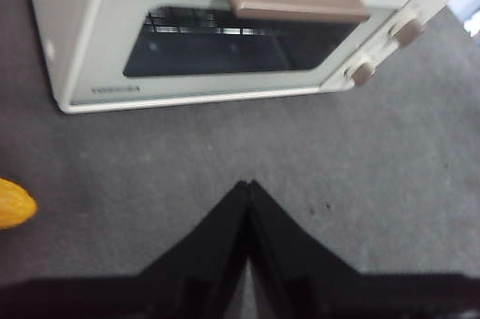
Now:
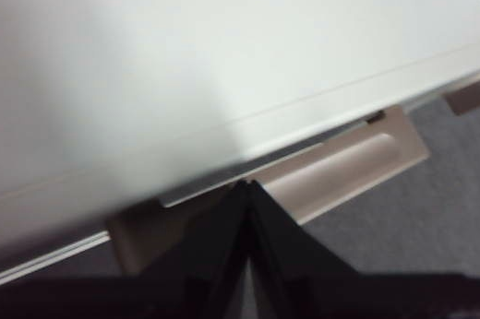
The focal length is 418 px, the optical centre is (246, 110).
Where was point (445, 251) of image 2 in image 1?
[411, 185]
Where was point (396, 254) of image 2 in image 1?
[372, 177]
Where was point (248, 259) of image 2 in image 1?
on the gripper
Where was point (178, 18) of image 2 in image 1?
out of view
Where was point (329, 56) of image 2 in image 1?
out of view
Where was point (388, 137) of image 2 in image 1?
[349, 3]
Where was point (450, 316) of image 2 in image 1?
on the gripper
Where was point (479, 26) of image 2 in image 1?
out of view
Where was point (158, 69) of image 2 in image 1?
out of view
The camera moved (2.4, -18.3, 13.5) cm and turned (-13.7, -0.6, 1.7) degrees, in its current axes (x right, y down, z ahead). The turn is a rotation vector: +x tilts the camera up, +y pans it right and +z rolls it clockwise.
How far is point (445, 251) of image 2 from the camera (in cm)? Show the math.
Same point in image 1: (411, 185)
Lens distortion: small
Corrected for the turn = (411, 185) rotated by (13.7, 0.6, -1.7) degrees = (415, 79)
Disparity in y = 79 − 251 = -172 px
Pixels from centre = 79 − 110 = -31 px
Depth = (focal length × move down − pixels from centre × move ahead) ÷ disparity = (418 × (-18.3) − (-31) × 13.5) ÷ (-172) = (-7649.4 − (-418.5)) ÷ (-172) = -7230.9 ÷ (-172) = 42.0 cm
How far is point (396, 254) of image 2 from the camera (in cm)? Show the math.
Same point in image 1: (372, 177)
Lens distortion: small
Corrected for the turn = (372, 177) rotated by (13.7, 0.6, -1.7) degrees = (376, 73)
Disparity in y = 73 − 254 = -181 px
Pixels from centre = 73 − 110 = -37 px
Depth = (focal length × move down − pixels from centre × move ahead) ÷ disparity = (418 × (-18.3) − (-37) × 13.5) ÷ (-181) = (-7649.4 − (-499.5)) ÷ (-181) = -7149.9 ÷ (-181) = 39.5 cm
